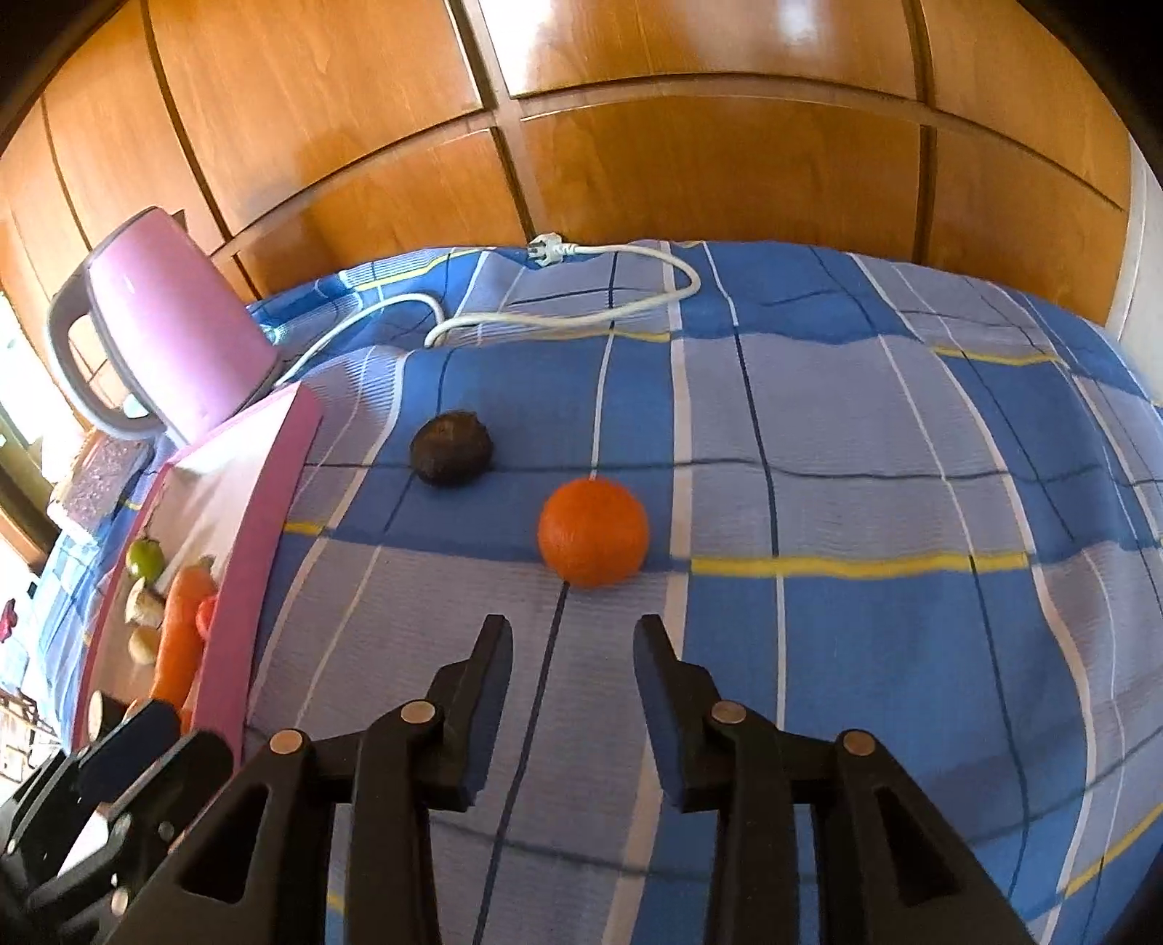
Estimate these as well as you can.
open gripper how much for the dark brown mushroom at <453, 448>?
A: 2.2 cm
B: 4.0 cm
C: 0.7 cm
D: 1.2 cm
B: 4.0 cm
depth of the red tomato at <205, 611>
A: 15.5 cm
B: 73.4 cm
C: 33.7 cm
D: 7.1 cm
A: 15.5 cm
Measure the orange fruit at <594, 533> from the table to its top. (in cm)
2.8 cm
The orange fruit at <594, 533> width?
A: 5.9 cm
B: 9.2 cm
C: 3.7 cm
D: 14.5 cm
C: 3.7 cm
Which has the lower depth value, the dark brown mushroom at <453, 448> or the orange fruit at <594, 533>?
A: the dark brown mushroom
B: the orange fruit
B: the orange fruit
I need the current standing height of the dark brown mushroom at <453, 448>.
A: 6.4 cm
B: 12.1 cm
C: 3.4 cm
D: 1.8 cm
D: 1.8 cm
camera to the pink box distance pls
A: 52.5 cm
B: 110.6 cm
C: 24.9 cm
C: 24.9 cm
